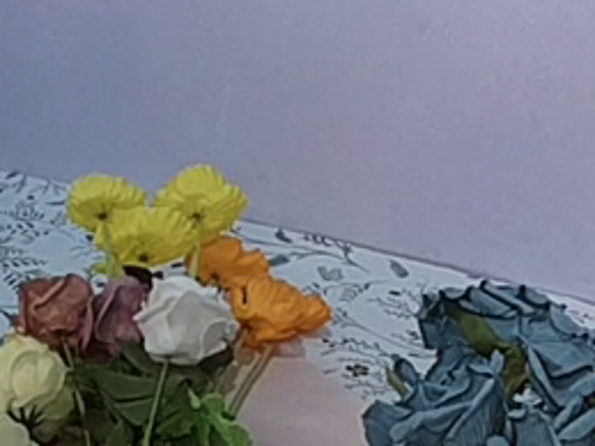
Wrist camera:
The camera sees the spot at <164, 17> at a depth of 0.649 meters.
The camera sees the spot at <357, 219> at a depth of 0.645 meters.
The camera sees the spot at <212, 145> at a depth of 0.681 meters.
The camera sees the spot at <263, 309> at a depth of 0.504 meters.
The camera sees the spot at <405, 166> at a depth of 0.607 meters.
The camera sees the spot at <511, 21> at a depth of 0.524 meters.
